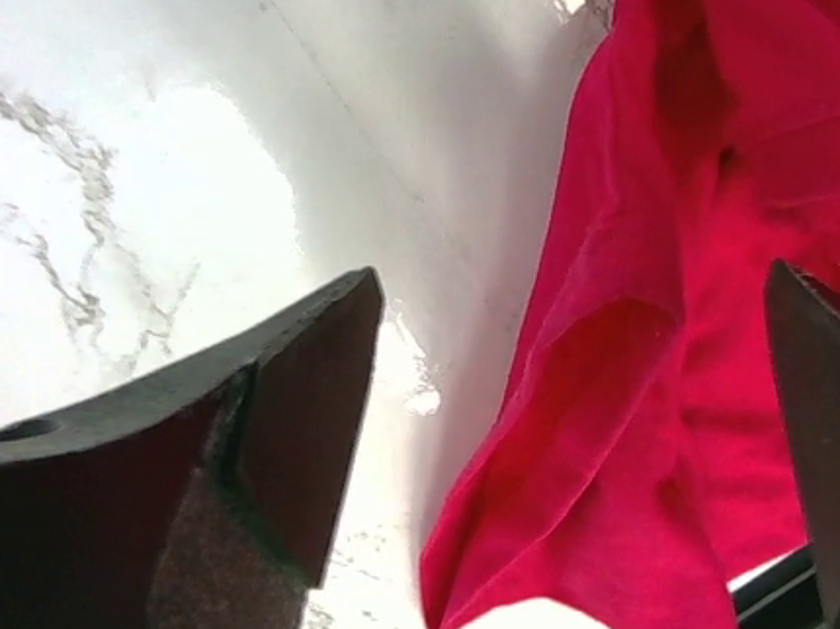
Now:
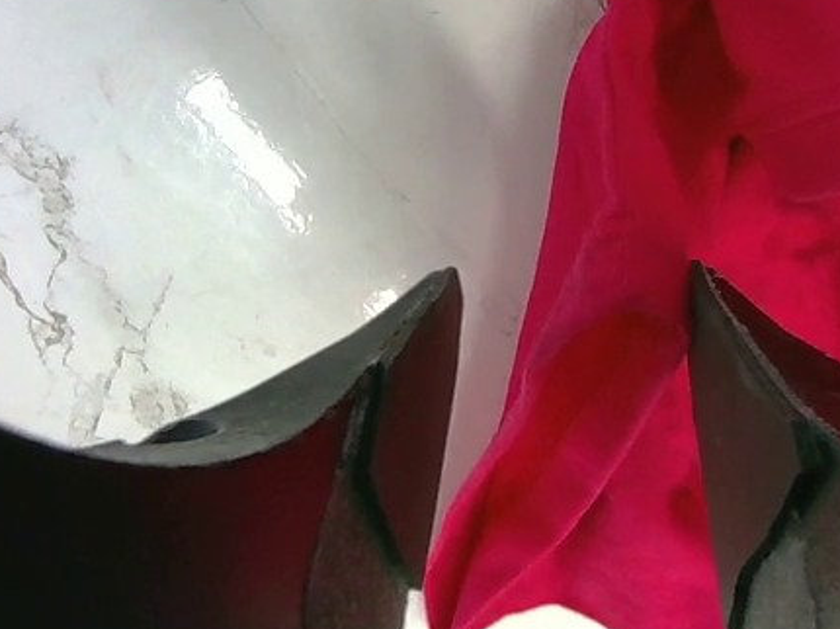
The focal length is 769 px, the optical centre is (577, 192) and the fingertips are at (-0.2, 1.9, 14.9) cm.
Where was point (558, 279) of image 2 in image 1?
[561, 272]
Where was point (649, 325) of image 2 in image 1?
[646, 314]
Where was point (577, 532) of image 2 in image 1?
[568, 520]
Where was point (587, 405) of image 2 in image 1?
[583, 393]
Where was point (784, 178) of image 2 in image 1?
[770, 186]
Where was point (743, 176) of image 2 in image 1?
[731, 187]
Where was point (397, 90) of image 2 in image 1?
[416, 99]
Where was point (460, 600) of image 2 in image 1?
[453, 588]
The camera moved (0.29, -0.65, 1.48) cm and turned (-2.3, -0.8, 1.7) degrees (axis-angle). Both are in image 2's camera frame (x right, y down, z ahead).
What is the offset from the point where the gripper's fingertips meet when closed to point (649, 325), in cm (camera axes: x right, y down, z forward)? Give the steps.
Match in image 1: (646, 314)
Lens distortion: small
Without the rotation = (646, 314) rotated by (2.3, 0.8, -1.7) degrees = (660, 280)
Disparity in y = 280 - 325 = -45 px
Pixels from centre = 280 - 192 = 88 px
Depth = (focal length * move down - pixels from centre * move ahead) / disparity = (769 * (-0.65) - 88 * 1.48) / (-45) = (-499.85 - 130.24) / (-45) = -630.09 / (-45) = 14.0 cm
Right of the camera = (x - centre x) * depth / focal length = (649 - 577) * 14.0 / 769 = 1.3 cm
Down from the camera = (y - centre y) * depth / focal length = (325 - 192) * 14.0 / 769 = 2.4 cm
From the fingertips = (right, down, depth) - fingertips = (1.3, 2.4, 14.0) - (-0.2, 1.9, 14.9) = (1.5, 0.5, -0.9) cm
Between the fingers? yes
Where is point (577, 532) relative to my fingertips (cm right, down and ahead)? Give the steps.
Match in image 1: (568, 520)
Lens distortion: small
Without the rotation = (568, 520) rotated by (2.3, 0.8, -1.7) degrees = (588, 484)
Disparity in y = 484 - 532 = -48 px
Pixels from centre = 484 - 192 = 292 px
Depth = (focal length * move down - pixels from centre * move ahead) / disparity = (769 * (-0.65) - 292 * 1.48) / (-48) = (-499.85 - 432.16) / (-48) = -932.01 / (-48) = 19.4 cm
Right of the camera = (x - centre x) * depth / focal length = (577 - 577) * 19.4 / 769 = 0.0 cm
Down from the camera = (y - centre y) * depth / focal length = (532 - 192) * 19.4 / 769 = 8.6 cm
From the fingertips = (right, down, depth) - fingertips = (0.0, 8.6, 19.4) - (-0.2, 1.9, 14.9) = (0.2, 6.7, 4.5) cm
Between the fingers? no
